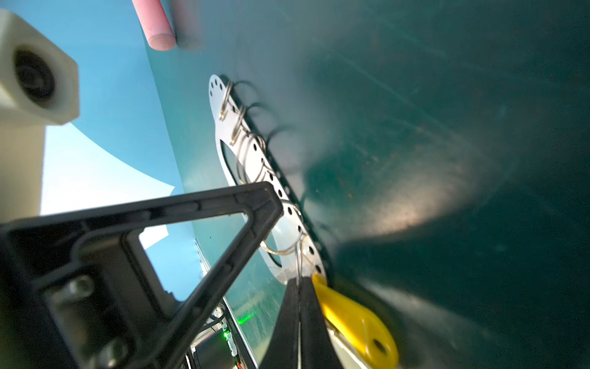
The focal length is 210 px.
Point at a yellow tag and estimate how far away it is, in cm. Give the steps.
Pixel: (354, 319)
Endpoints: (341, 334), (367, 308)
Apparent size = √((367 - 341)² + (334 - 308)²) = 37 px
Physical size ≈ 1.4 cm
Distance from the camera = focal length · physical size / apparent size = 210 · 1.4 / 37 = 7.9 cm
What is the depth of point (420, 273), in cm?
5.8
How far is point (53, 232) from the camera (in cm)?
6.1
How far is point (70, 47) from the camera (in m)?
0.40
